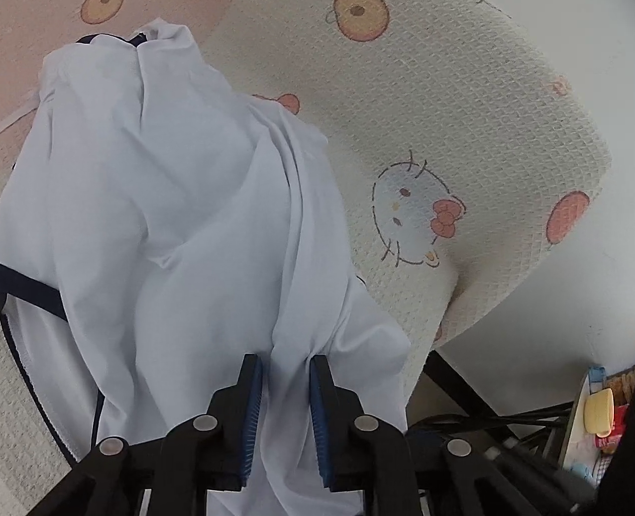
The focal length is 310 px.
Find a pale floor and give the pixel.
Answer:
[600, 292]

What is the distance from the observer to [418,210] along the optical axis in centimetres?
32.5

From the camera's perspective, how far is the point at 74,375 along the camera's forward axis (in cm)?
12.4

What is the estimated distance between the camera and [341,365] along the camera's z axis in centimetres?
14.3

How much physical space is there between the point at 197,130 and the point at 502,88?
24.8 centimetres

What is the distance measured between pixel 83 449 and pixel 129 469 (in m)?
0.108

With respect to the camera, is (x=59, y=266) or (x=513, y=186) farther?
(x=513, y=186)

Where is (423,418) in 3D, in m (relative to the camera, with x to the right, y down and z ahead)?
(0.294, 0.416, 0.710)

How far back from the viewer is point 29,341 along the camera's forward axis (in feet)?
0.386

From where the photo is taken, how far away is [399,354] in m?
0.157

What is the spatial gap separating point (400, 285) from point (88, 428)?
0.886ft

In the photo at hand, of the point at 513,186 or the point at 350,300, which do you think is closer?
the point at 350,300

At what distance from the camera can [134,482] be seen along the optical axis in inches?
2.20

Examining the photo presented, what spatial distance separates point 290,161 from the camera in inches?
6.38

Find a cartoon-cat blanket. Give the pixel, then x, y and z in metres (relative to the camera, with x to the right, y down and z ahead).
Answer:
[464,106], at (0.137, -0.138, 0.235)

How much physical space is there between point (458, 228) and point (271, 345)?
25.6cm

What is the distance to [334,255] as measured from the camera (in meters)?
0.156

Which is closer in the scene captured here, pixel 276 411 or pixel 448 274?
pixel 276 411

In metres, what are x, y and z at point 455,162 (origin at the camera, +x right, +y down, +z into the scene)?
(0.137, -0.094, 0.272)
